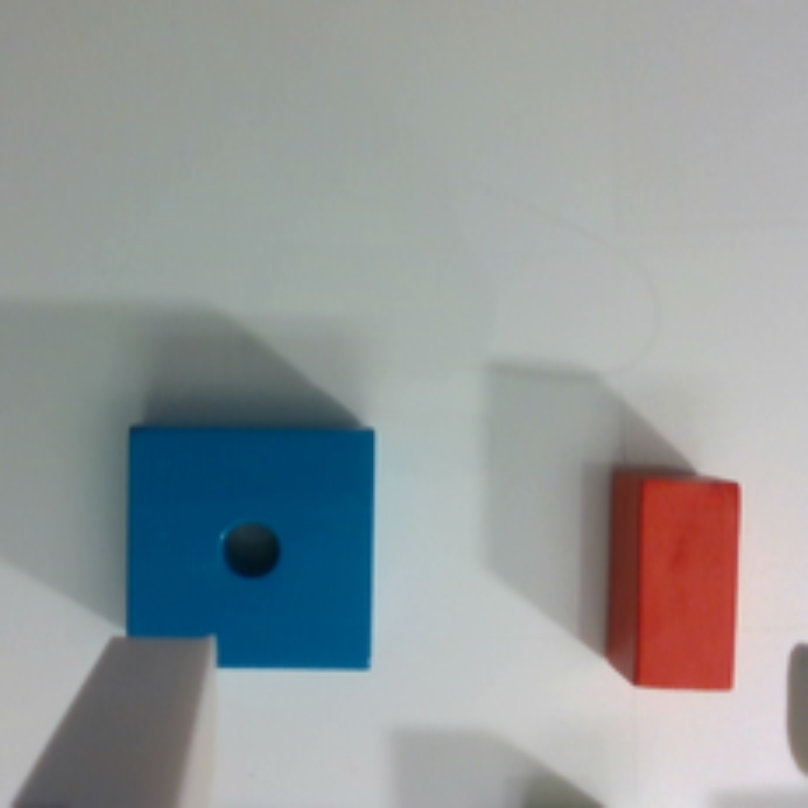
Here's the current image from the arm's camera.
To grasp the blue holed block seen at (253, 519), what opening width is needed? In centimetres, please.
6.8 cm
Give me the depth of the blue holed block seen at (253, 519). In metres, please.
0.304 m
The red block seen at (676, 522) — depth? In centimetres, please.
30.3 cm
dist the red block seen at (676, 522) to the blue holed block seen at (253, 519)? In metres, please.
0.119 m
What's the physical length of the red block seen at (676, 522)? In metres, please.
0.060 m
